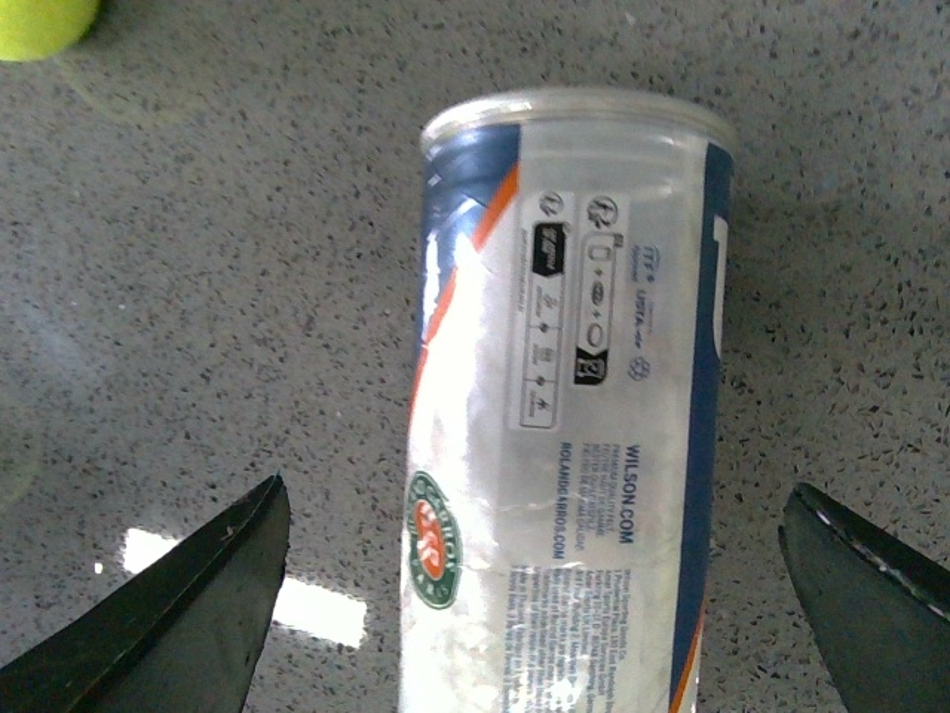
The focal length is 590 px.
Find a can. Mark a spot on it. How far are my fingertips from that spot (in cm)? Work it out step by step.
Where the fingertips would meet: at (522, 496), depth: about 10.0 cm
Can: at (558, 490), depth: about 11.2 cm
Forward = object depth - fingertip depth = 11.2 - 10.0 = 1.2 cm
Right of the fingertips: about 0.8 cm
Down from the fingertips: about 0.2 cm
Total distance = sqrt(forward^2 + right^2 + down^2) = sqrt(1.2^2 + 0.8^2 + 0.2^2) = 1.5 cm
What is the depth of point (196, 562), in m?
0.07
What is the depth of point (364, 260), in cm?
20.4
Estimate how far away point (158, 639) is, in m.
0.07
